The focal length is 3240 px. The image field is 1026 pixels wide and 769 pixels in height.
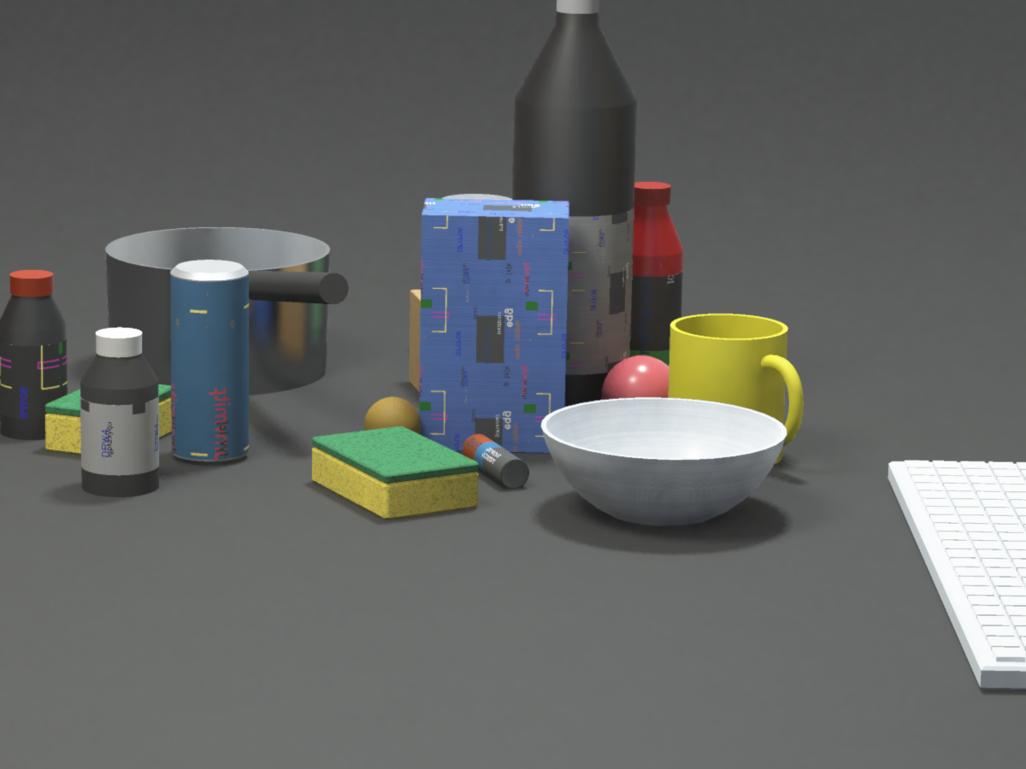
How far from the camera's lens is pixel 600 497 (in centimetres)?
207.3

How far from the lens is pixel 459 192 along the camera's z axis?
10.595 feet

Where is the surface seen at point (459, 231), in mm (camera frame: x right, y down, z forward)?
(-37, -105, 2222)

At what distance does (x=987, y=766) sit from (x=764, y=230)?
1439mm

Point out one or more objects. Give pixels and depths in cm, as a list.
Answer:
- battery [496, 461]: 217.1 cm
- can [209, 361]: 219.0 cm

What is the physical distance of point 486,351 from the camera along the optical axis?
7.355 ft

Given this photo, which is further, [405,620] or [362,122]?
[362,122]

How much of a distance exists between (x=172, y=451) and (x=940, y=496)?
20.69 inches

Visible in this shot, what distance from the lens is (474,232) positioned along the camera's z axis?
2.22 m

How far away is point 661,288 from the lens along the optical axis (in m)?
2.40

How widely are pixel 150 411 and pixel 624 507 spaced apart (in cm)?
32.1

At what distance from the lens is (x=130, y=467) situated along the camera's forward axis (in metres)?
2.13

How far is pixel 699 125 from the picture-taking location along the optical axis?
366.9 cm

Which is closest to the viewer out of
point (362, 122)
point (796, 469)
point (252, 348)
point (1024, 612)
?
point (1024, 612)

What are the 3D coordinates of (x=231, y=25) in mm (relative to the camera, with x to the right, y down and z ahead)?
(-385, -491, 4423)

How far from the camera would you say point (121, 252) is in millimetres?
2486

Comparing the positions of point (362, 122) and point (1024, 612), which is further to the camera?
point (362, 122)

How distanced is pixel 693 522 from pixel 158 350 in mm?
503
